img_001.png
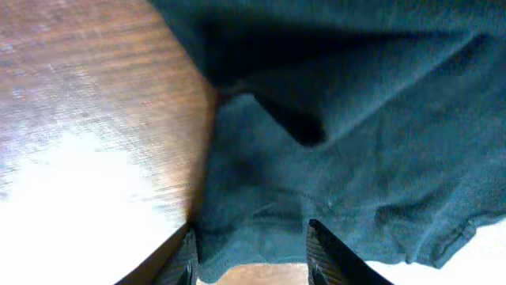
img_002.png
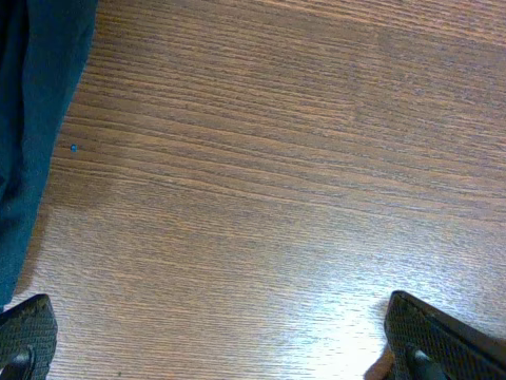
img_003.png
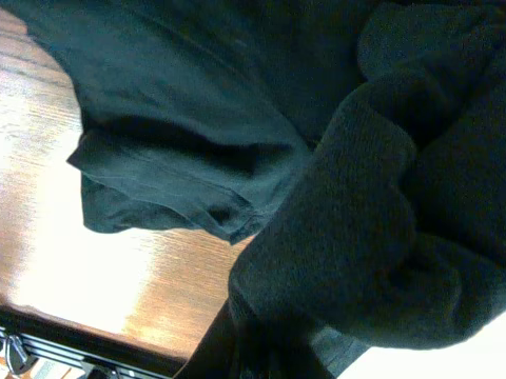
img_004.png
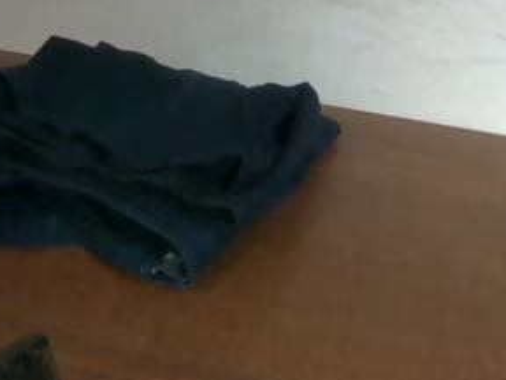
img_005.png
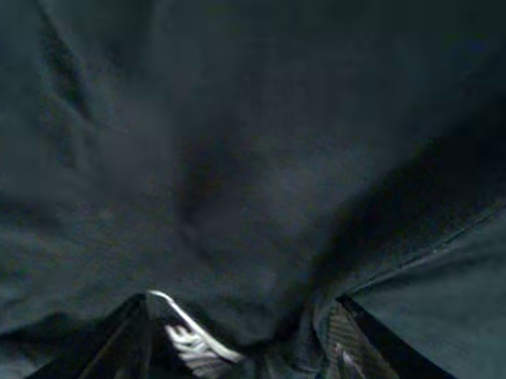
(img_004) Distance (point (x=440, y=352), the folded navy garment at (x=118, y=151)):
25.8 cm.
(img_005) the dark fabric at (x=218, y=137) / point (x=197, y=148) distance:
0.8 cm.
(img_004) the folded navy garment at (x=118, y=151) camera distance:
42.6 cm.
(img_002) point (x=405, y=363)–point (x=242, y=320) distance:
13.3 cm.
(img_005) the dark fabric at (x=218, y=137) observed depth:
10.5 cm.
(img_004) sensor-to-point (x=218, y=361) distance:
32.3 cm.
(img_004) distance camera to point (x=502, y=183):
49.3 cm.
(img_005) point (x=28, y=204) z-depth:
13.4 cm.
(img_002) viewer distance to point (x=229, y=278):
20.3 cm.
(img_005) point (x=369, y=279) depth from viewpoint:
10.0 cm.
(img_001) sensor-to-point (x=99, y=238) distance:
9.0 cm.
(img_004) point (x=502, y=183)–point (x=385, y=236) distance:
15.0 cm.
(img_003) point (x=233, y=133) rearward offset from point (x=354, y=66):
2.8 cm.
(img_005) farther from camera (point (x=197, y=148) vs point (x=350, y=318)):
Point (x=197, y=148).
